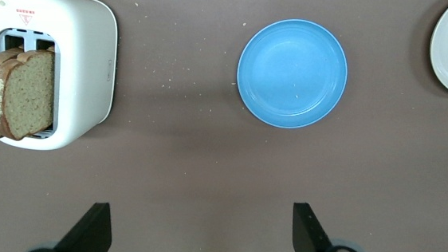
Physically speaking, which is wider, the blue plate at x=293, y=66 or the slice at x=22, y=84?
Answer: the blue plate
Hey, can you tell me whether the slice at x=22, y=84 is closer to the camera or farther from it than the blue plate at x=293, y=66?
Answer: closer
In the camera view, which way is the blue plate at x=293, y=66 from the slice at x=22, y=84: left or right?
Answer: right
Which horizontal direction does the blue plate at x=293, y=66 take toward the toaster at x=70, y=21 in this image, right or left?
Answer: left
